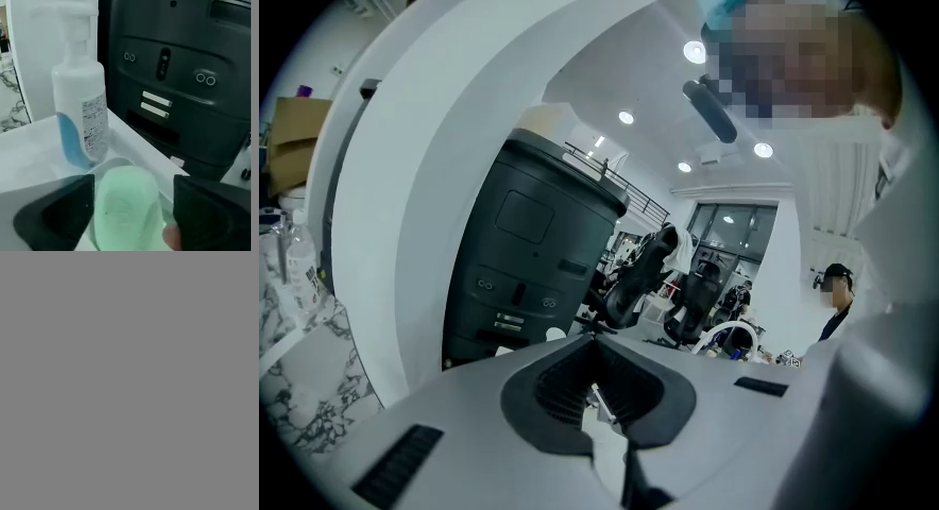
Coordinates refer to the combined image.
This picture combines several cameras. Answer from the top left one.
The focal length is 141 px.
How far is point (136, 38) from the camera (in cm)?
38.2
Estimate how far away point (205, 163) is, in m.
0.40
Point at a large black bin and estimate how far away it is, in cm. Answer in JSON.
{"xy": [203, 24], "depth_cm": 26.6}
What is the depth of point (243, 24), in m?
0.22
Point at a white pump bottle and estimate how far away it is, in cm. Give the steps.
Position in the image: (80, 112)
Endpoints: (53, 89), (104, 78)
Size in the image = √((104 - 53)² + (89 - 78)²) = 52 px
Real size ≈ 4.4 cm
Depth = focal length · real size / size in the image = 141 · 4.4 / 52 = 11.9 cm
